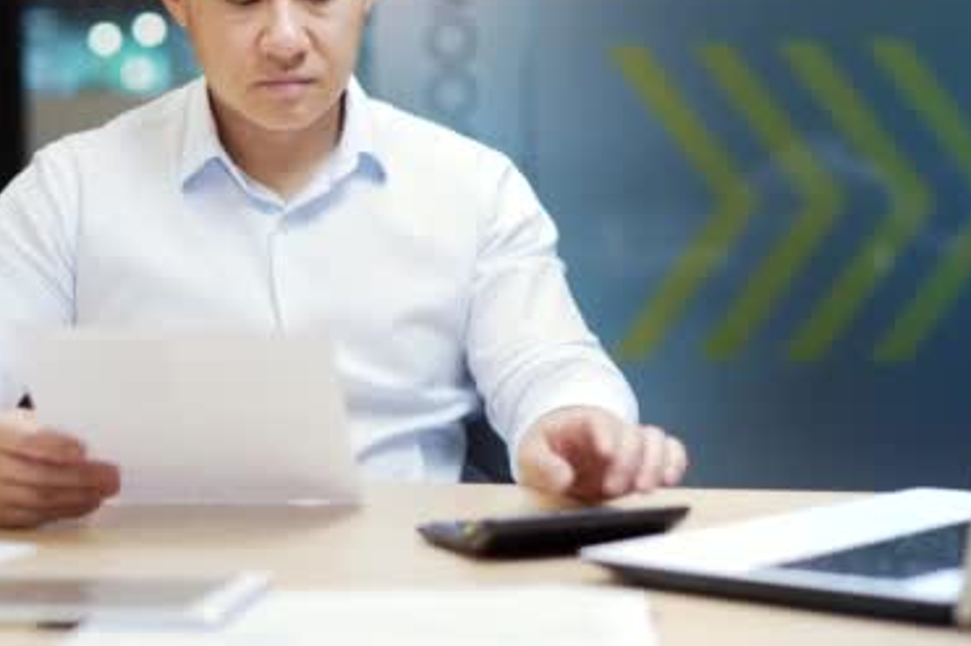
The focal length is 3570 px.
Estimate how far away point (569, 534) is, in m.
1.691
